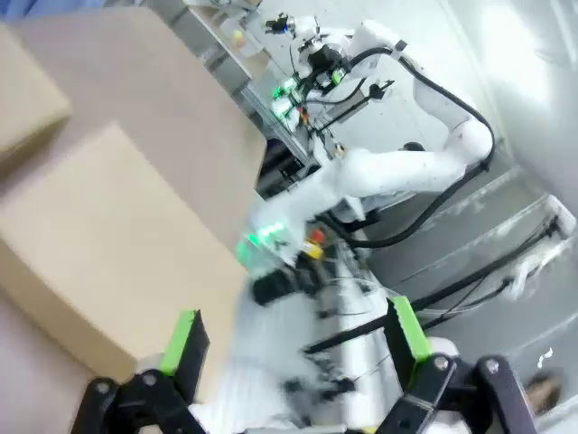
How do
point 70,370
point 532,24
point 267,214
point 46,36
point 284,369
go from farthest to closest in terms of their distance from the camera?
1. point 532,24
2. point 267,214
3. point 284,369
4. point 46,36
5. point 70,370

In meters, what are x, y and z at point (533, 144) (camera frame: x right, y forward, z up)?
(2.295, 2.410, 0.727)

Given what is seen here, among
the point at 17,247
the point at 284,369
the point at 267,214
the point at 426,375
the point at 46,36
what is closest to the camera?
the point at 426,375

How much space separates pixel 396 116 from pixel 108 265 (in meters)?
3.202

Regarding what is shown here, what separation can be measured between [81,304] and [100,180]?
4.99 inches

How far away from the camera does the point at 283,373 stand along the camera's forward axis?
73.8 centimetres

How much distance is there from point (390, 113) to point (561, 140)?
1.661 metres

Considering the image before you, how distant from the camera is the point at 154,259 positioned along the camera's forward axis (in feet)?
0.995

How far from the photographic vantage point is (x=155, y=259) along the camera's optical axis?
0.305m

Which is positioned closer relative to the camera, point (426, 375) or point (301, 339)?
point (426, 375)

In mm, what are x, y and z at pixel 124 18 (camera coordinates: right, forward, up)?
(-387, 597, 478)

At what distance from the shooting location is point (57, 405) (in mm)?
200

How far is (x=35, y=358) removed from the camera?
0.206 metres

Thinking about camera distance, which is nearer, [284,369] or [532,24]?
[284,369]

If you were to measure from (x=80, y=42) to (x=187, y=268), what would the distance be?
46.1 cm

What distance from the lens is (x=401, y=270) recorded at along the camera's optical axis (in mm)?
2745

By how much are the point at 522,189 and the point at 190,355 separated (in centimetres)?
325.3

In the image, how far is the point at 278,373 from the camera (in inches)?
28.58

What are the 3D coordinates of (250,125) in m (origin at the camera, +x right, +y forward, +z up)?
(-0.114, 0.948, 0.288)

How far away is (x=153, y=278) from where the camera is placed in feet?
0.955

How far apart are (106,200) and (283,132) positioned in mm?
1654

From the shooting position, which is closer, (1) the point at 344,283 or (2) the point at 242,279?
(2) the point at 242,279

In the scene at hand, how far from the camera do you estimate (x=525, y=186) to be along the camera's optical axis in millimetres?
2477
